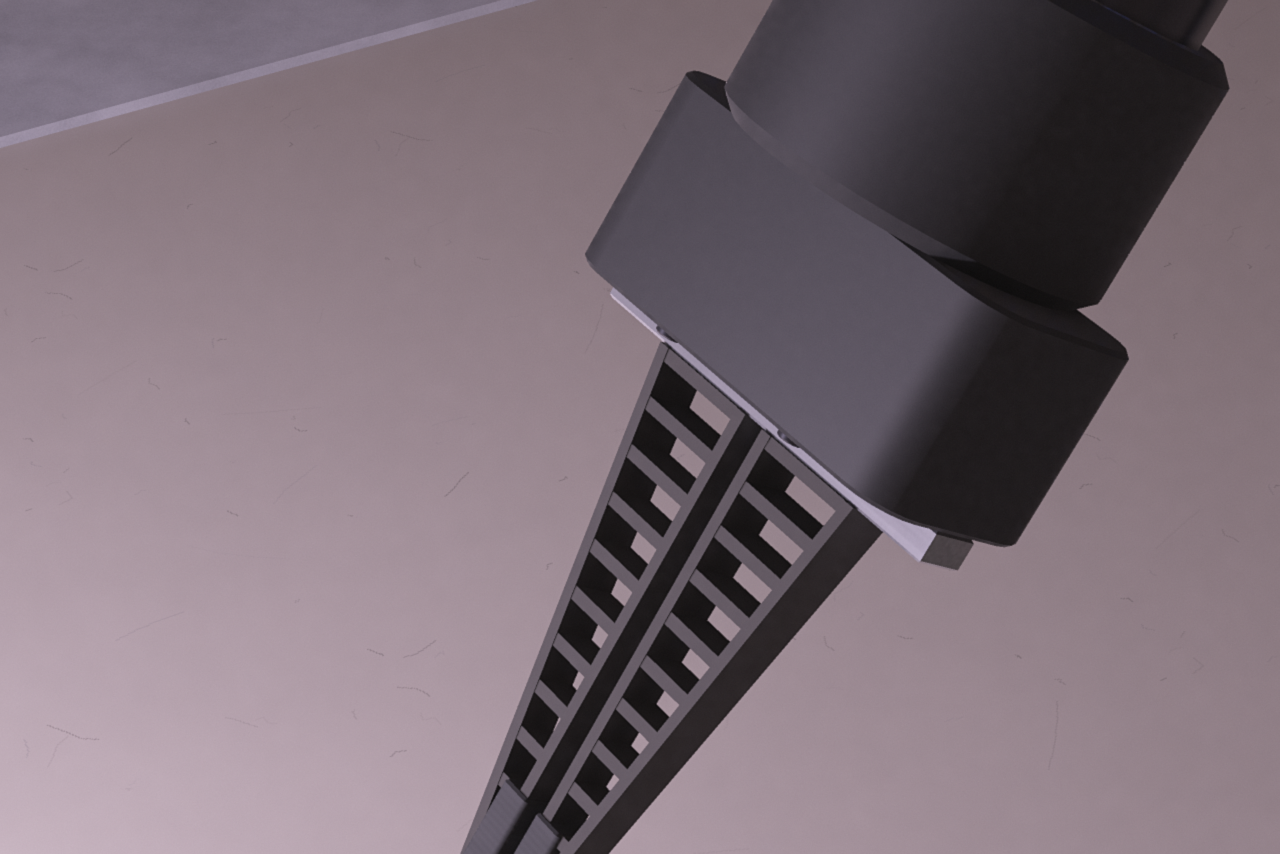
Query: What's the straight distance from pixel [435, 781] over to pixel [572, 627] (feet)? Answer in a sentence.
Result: That's roughly 2 feet.
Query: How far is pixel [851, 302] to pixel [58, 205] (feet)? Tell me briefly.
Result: Looks like 3 feet.
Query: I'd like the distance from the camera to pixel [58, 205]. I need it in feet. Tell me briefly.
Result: About 5 feet.
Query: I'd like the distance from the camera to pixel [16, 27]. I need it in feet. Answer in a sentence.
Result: That's 5 feet.
